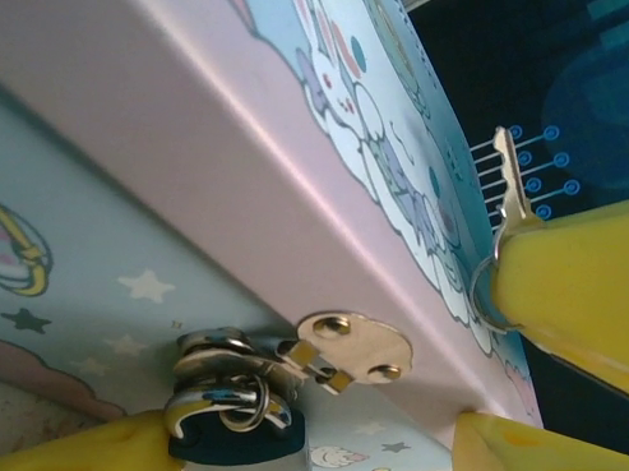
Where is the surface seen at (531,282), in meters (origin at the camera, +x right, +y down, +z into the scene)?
(0.040, 0.009, 0.091)

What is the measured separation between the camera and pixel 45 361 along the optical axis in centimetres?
8.2

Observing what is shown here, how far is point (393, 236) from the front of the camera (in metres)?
0.070

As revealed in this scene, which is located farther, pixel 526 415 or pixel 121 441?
pixel 526 415

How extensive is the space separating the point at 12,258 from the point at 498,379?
0.283 ft

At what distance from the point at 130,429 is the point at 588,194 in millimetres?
631

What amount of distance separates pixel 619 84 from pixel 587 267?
62.6cm

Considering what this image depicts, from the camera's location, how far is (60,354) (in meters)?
0.080

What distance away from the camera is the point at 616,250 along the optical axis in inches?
3.25

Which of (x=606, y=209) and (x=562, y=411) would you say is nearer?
(x=606, y=209)

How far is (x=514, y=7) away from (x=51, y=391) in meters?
0.733

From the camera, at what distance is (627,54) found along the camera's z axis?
59.5 cm

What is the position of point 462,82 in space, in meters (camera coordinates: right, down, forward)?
(0.202, -0.208, 0.684)

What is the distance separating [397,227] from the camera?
0.240 ft

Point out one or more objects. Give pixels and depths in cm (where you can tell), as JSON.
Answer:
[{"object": "pale blue cartoon tin", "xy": [222, 141], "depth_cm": 4.8}, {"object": "key", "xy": [513, 185]}, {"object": "padlock", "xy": [240, 441], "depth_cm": 8.3}, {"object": "hasp", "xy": [352, 347], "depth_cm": 7.3}]

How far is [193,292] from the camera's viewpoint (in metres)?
0.069

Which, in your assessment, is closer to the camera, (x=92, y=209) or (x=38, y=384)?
(x=92, y=209)

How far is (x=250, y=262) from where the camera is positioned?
6.0cm
